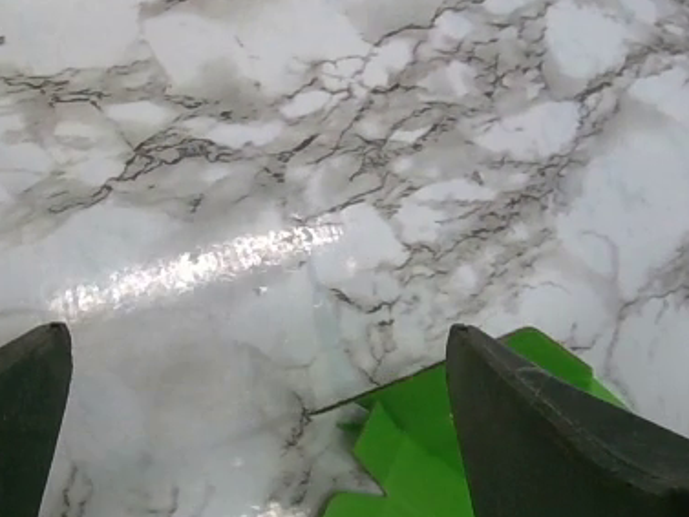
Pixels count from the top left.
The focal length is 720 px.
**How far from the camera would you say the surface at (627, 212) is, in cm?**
around 36.8cm

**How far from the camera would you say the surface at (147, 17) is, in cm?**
around 24.4cm

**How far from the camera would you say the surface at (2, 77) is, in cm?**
around 21.3cm

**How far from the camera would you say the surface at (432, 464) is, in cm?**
around 27.1cm

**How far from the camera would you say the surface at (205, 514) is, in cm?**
around 22.0cm

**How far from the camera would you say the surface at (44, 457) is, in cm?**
around 13.0cm

